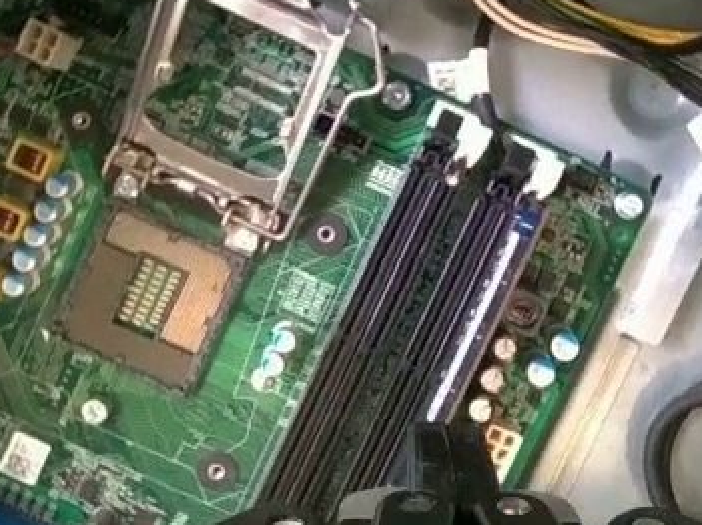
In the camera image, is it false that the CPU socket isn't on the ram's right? no
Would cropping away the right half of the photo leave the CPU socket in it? yes
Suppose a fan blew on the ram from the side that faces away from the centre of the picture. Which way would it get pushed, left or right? left
